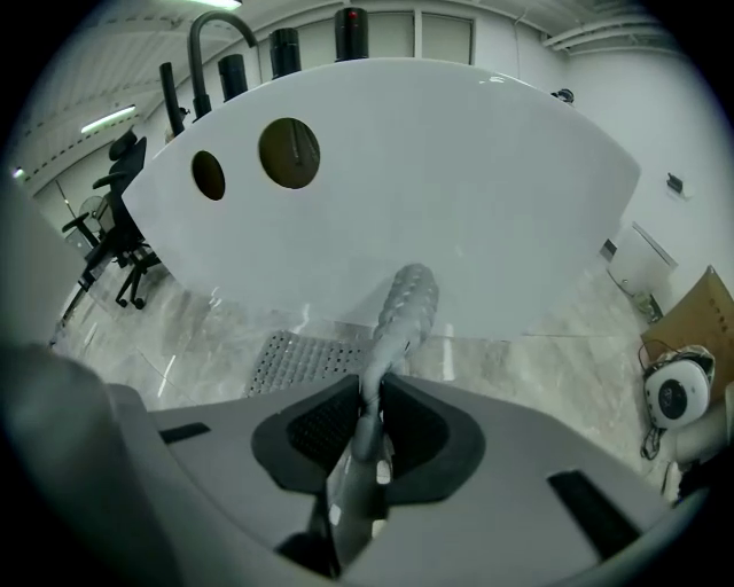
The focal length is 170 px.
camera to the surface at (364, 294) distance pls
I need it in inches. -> 16.1
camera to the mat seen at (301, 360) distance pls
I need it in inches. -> 18.1
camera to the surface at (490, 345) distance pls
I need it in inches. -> 18.4
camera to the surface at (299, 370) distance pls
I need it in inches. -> 17.3
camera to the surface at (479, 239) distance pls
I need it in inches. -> 9.8
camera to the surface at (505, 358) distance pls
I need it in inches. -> 17.3
